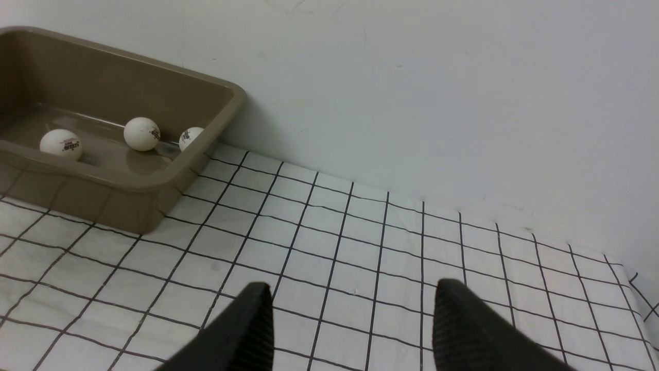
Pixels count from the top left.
- With point (225, 242) as zero, what's the depth of point (594, 264) in centimeters? Digits only.
= 10.4
- With point (458, 54) as zero, what's the depth of point (534, 230) in centimeters? Digits only.
= 11.1
- Kindly provide the distance between point (458, 54) and point (594, 264). Report lengths in centimeters. Digits only.
= 31.4
- Please estimate how far point (534, 230) lies from point (225, 242). Report lengths in centimeters. Digits only.
= 38.7
